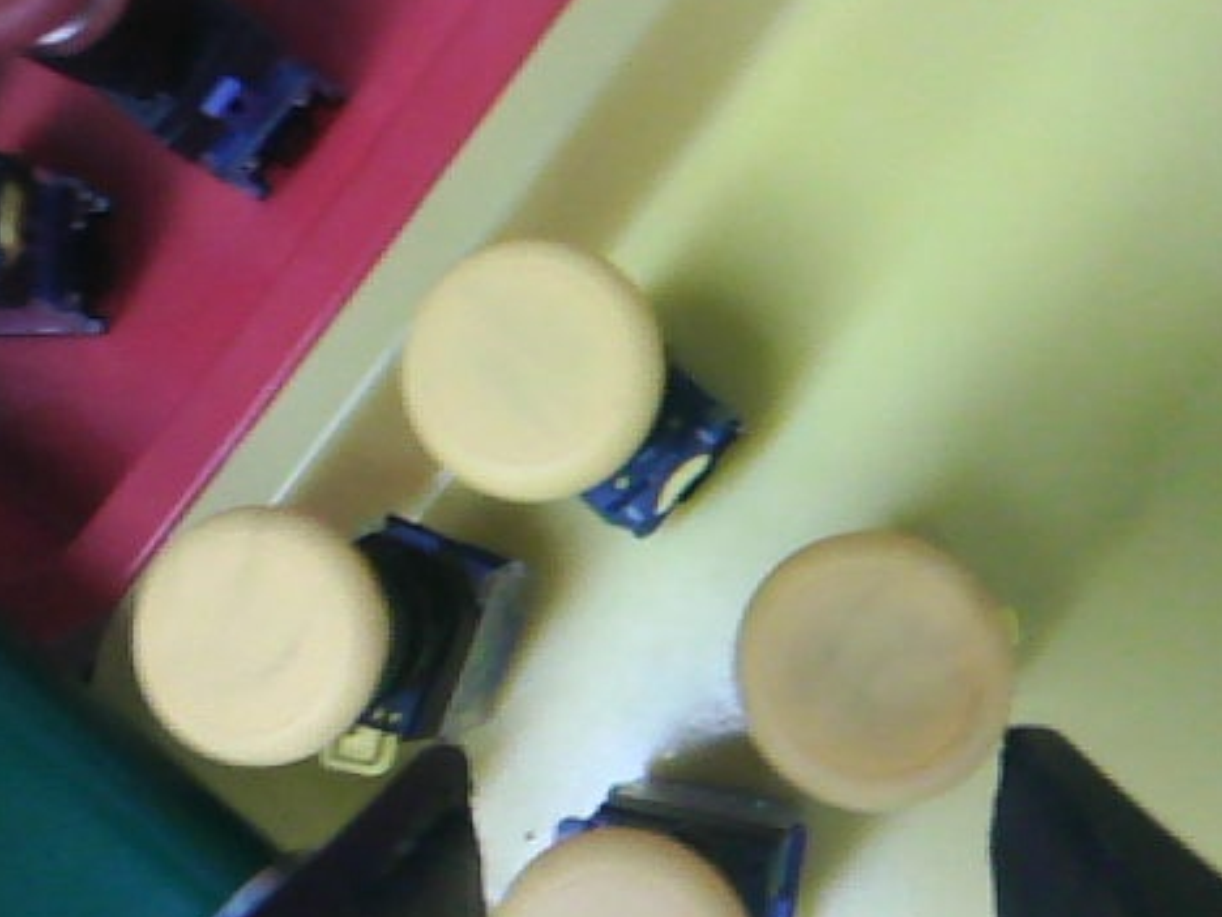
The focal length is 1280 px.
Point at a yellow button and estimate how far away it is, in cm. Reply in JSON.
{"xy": [536, 364], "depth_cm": 18.0}
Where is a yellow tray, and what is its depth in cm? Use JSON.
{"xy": [1111, 246], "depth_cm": 24.2}
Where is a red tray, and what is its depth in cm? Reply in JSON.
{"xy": [53, 455], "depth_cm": 27.2}
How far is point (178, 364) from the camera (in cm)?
27.0
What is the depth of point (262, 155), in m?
0.257
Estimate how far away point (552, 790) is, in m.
0.251
